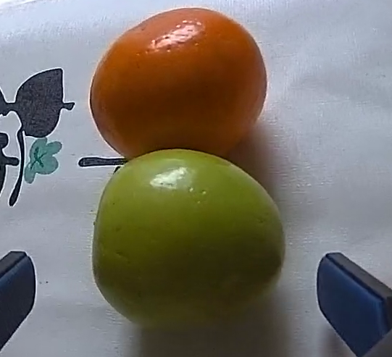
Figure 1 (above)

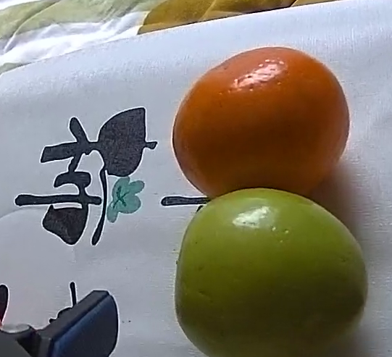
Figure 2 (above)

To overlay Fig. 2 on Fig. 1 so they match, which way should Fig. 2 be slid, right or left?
left
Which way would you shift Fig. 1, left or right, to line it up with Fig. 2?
right
